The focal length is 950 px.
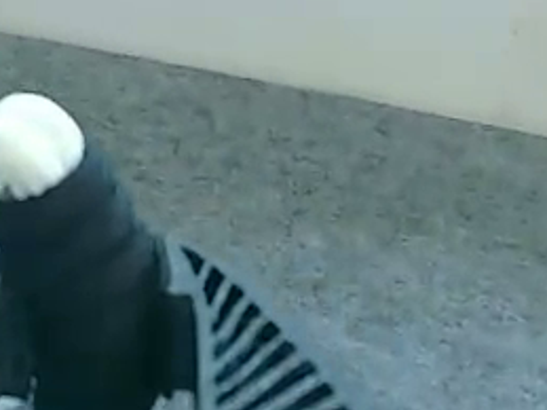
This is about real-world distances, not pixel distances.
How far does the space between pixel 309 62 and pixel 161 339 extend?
0.413 metres

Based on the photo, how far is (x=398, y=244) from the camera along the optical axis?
0.416 meters

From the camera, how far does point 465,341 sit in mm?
389

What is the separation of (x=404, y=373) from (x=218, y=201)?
99 millimetres

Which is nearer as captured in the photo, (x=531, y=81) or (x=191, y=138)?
(x=191, y=138)

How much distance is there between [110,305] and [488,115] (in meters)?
0.464

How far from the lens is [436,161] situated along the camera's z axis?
1.519 ft

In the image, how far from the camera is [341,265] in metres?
0.397

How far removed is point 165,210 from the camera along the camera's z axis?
0.389 m

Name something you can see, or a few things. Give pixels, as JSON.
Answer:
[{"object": "white bead", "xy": [15, 144]}]

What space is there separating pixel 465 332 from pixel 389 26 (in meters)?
0.188

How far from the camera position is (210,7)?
49.6 cm

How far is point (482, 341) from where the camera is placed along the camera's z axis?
39.2 cm

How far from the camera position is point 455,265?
418 mm

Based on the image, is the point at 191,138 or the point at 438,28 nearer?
the point at 191,138

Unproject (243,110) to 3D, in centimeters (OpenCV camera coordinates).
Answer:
(-1.4, -4.4, 44.8)

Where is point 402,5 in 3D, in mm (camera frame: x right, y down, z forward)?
(68, -105, 505)
